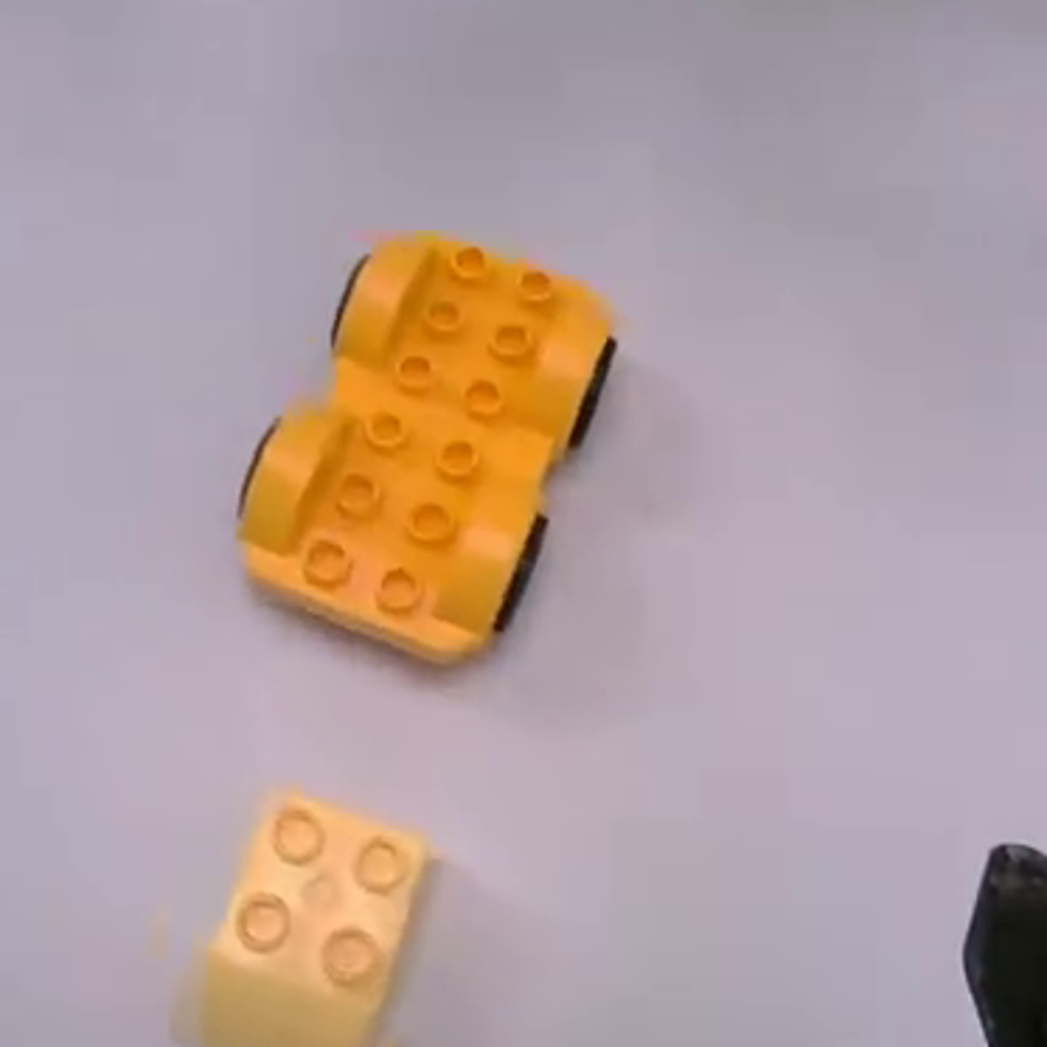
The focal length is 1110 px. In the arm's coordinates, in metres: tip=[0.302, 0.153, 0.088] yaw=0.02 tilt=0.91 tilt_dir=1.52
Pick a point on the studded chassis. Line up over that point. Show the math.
Studded chassis: at (428, 444)
Spot straight below the gripper: (394, 982)
Offset right in the image ≈ 0.006 m
Offset up in the image ≈ 0.105 m
Image right, in the arm's axes = (cos(yaw), sin(yaw)) = (cos(0.02), sin(0.02)) = (1.000, 0.020)
Image up, in the arm's axes = (-sin(yaw), cos(yaw)) = (-0.020, 1.000)
Move = offset right × image right + offset up × image up = 0.006 × (1.000, 0.020) + 0.105 × (-0.020, 1.000) = (0.004, 0.105) m
Target = tip + move = (0.302, 0.153) + (0.004, 0.105) = (0.306, 0.258) m
Length of the move = √(0.004² + 0.105²) = 0.105 m
Lined up to begin with (within 0.02 m)? 0.105 ≥ 0.02, so no
